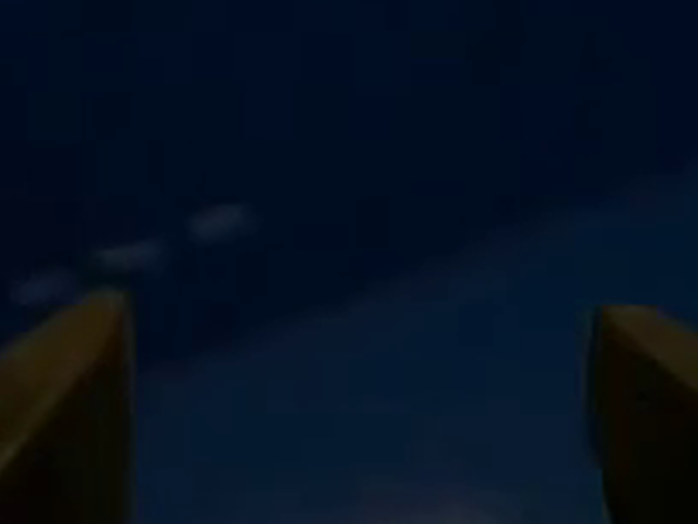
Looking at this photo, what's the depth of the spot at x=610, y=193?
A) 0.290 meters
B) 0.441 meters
B)
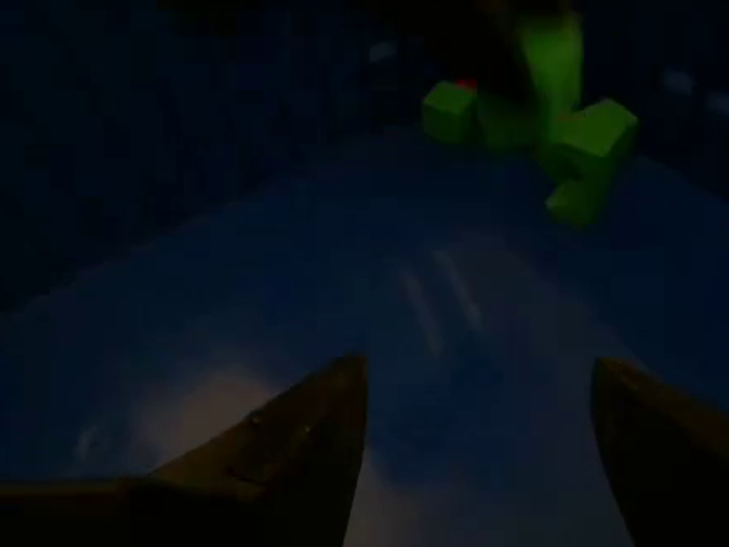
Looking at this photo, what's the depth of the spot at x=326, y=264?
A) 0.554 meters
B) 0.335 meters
B)
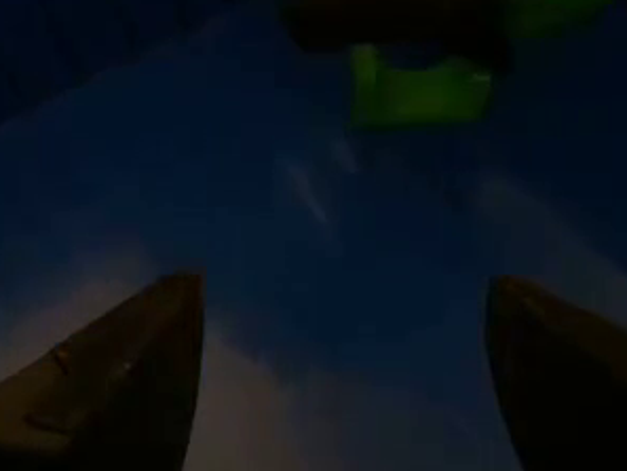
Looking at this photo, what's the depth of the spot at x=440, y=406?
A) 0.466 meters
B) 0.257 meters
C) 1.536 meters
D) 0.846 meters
B)
